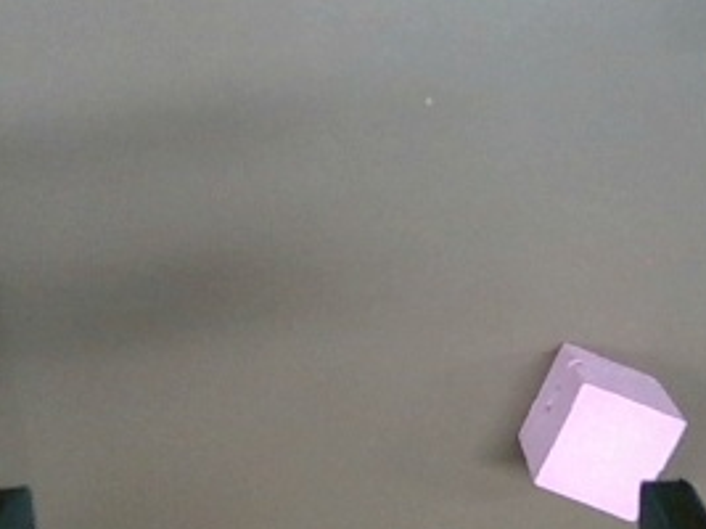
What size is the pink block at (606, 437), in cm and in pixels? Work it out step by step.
Actual size ~ 7.5 cm
Endpoints: (534, 401), (662, 465)
Size in pixels = sqrt((662 - 534)**2 + (465 - 401)**2) = 143 px
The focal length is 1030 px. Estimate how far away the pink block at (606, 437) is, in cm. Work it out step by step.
Distance = focal length * actual size / size in pixels = 1030 * 7.5 / 143 = 54.0 cm
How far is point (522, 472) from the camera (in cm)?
59.0
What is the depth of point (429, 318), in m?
0.574
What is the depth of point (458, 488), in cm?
59.0
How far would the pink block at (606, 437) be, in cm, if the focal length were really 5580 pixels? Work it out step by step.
Distance = focal length * actual size / size in pixels = 5580 * 7.5 / 143 = 292.7 cm
